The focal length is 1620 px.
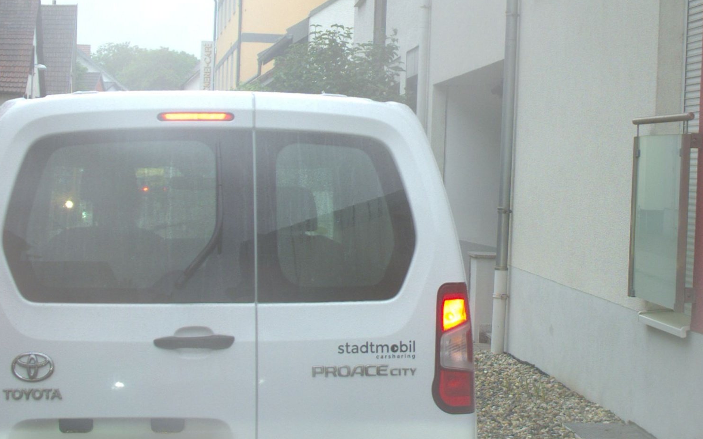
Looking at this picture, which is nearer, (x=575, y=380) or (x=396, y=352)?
(x=396, y=352)

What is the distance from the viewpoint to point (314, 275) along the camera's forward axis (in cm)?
502

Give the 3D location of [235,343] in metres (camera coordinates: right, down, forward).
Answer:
(-0.35, 0.38, 4.96)

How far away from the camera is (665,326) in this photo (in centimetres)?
911

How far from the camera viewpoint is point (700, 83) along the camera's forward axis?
30.6ft

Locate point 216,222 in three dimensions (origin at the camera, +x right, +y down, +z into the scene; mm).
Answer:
(-414, 7, 4983)

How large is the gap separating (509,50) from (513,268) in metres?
2.34

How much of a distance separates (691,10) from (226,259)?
512 cm

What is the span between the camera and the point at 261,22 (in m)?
54.1

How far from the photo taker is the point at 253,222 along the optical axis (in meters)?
5.01

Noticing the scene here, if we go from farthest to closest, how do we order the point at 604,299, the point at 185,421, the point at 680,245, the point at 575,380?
the point at 575,380
the point at 604,299
the point at 680,245
the point at 185,421

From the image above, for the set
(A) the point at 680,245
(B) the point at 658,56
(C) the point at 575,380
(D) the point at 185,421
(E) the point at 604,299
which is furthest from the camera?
(C) the point at 575,380

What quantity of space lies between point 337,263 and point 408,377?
0.41 meters

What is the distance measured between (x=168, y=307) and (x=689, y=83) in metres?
5.12

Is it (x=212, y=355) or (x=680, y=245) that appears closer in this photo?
(x=212, y=355)

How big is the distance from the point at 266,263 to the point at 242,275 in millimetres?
82

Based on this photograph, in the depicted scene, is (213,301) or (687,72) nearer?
(213,301)

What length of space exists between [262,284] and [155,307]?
0.34 m

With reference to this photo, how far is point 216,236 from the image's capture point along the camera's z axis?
504 cm

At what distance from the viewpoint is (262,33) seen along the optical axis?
177ft

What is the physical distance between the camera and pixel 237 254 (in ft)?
16.3

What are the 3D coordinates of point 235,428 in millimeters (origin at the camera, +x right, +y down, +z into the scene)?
(-352, 630, 4916)

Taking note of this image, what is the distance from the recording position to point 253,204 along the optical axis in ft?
16.5
